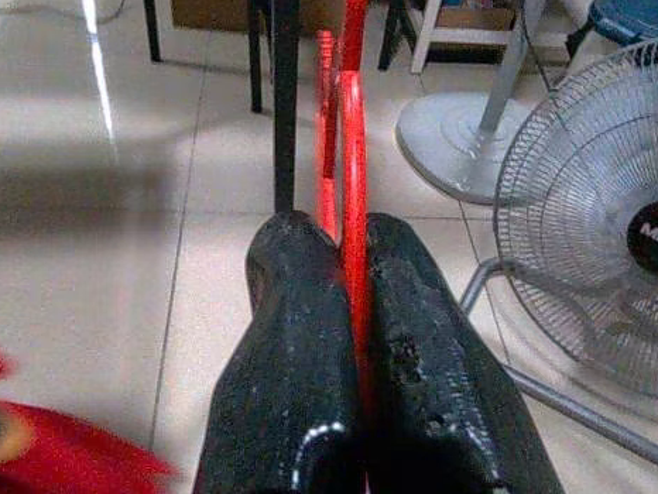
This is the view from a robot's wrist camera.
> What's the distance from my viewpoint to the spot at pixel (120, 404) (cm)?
77.0
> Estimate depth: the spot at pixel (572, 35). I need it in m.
1.157
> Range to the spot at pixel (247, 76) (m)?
1.249
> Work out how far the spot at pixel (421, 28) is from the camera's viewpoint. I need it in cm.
122.4
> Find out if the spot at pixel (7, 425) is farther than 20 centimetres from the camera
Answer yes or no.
yes
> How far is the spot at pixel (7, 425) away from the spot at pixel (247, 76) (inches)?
38.8
